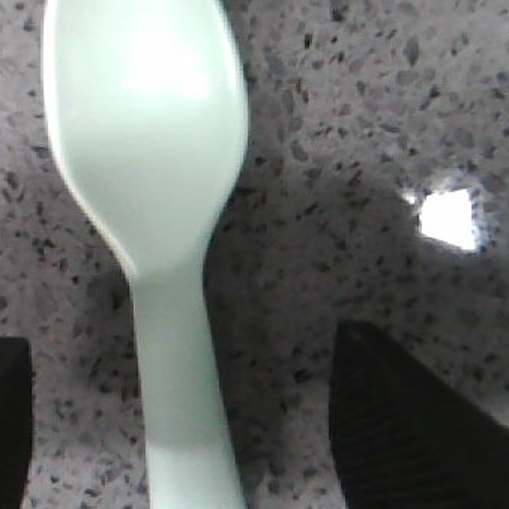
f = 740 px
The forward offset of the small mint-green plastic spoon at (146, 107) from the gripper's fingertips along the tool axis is 2.0 centimetres.
